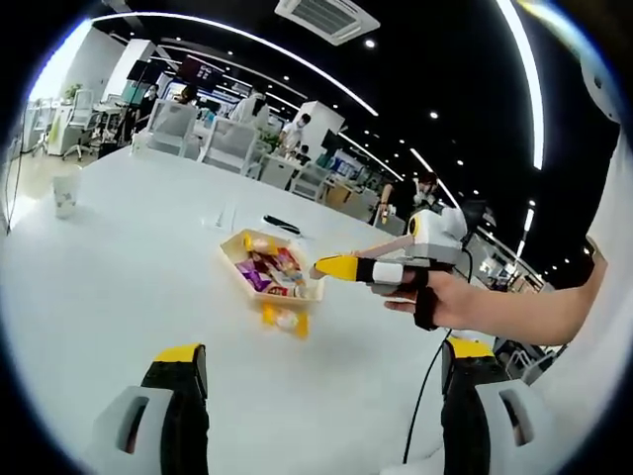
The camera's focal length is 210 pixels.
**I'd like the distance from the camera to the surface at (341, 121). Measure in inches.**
196 in, roughly.

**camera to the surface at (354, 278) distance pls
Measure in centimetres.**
It's about 23 cm away.

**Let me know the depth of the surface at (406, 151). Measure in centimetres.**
Approximately 479 cm.

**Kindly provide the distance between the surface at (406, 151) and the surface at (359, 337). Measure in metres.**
They're about 5.64 m apart.

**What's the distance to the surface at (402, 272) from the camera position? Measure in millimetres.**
Its depth is about 217 mm.

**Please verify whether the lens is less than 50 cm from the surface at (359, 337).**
Yes.

